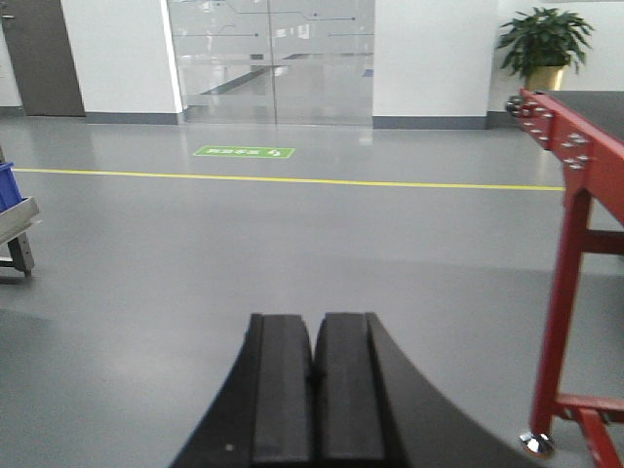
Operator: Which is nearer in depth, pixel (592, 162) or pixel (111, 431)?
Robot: pixel (592, 162)
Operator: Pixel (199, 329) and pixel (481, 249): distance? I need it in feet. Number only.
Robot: 4.0
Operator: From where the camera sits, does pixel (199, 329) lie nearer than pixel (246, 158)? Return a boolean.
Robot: True
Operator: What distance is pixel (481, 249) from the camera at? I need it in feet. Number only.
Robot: 6.8
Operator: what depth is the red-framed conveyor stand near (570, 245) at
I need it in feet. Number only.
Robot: 3.4
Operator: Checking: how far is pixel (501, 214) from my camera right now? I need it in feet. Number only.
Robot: 7.9
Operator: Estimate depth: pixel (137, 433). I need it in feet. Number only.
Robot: 4.1
